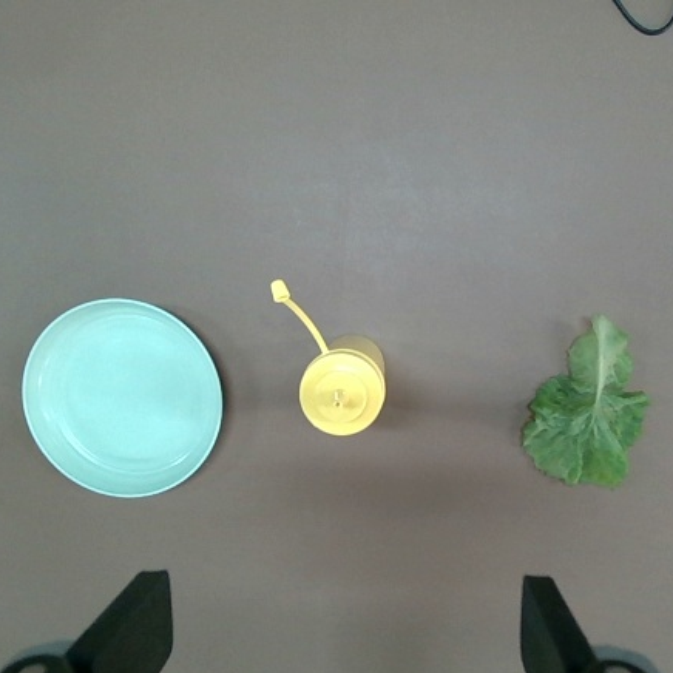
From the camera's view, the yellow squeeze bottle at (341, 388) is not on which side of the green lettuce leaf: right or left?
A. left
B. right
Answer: B
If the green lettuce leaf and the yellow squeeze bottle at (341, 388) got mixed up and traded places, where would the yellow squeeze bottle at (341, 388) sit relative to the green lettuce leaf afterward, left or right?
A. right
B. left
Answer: A
